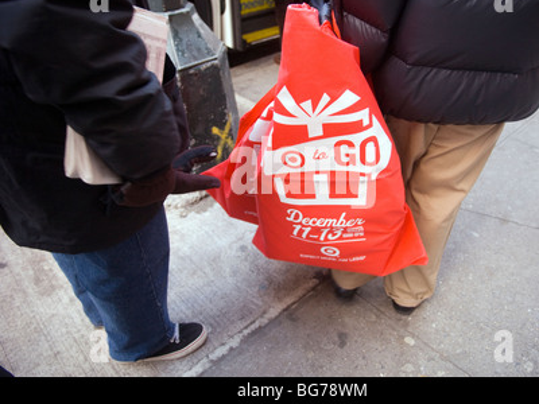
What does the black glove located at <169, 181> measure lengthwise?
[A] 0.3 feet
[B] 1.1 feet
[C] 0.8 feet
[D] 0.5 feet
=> [C]
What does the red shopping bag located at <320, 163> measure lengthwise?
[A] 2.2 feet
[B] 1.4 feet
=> [A]
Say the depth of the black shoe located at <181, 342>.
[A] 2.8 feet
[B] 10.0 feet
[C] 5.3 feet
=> [C]
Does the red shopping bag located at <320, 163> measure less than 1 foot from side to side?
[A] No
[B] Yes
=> [A]
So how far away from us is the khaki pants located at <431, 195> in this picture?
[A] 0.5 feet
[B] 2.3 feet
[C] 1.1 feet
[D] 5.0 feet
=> [D]
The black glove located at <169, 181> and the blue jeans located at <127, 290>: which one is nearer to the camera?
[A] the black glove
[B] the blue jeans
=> [A]
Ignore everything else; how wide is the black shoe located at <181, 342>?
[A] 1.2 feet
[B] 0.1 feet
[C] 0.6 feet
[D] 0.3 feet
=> [D]
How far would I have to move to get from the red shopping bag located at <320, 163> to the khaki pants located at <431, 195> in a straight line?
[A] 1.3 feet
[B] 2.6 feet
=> [A]
